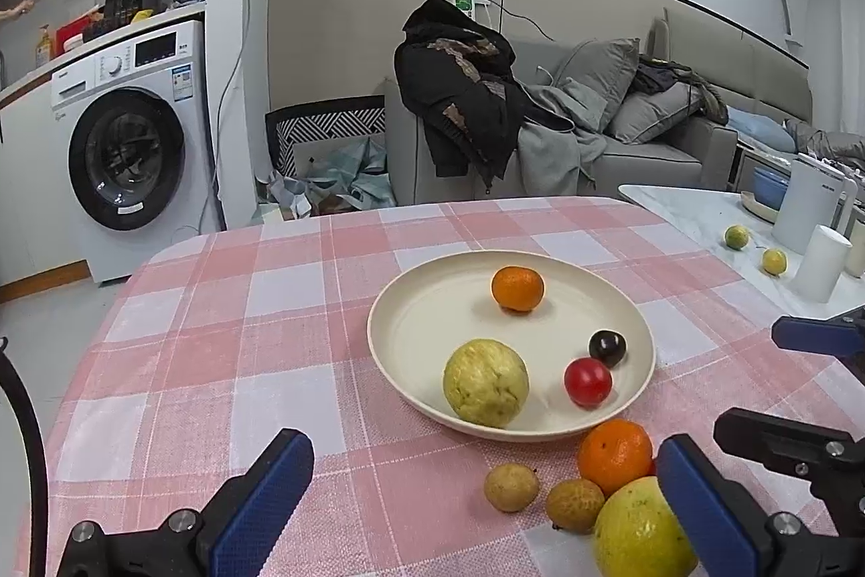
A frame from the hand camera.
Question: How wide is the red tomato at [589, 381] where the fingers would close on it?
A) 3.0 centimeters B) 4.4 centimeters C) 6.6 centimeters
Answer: A) 3.0 centimeters

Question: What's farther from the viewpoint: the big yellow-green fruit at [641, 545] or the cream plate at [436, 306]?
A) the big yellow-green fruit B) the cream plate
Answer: B) the cream plate

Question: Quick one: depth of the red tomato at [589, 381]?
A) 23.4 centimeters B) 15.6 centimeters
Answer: A) 23.4 centimeters

